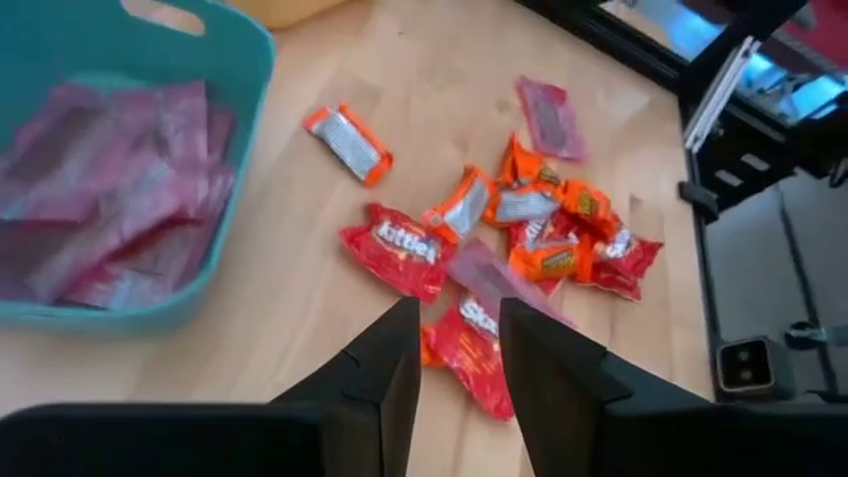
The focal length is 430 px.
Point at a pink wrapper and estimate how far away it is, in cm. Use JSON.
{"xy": [549, 111], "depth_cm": 47.7}
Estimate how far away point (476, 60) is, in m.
0.477
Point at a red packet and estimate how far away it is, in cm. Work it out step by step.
Location: (404, 253)
Endpoints: (362, 225), (443, 279)
Span in pixels = sqrt((443 - 362)**2 + (279 - 225)**2) = 97 px
True span ~ 7.0 cm
Depth = focal length * true span / span in pixels = 430 * 7.0 / 97 = 31.0 cm
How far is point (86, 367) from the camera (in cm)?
22.1
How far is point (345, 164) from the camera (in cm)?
34.3
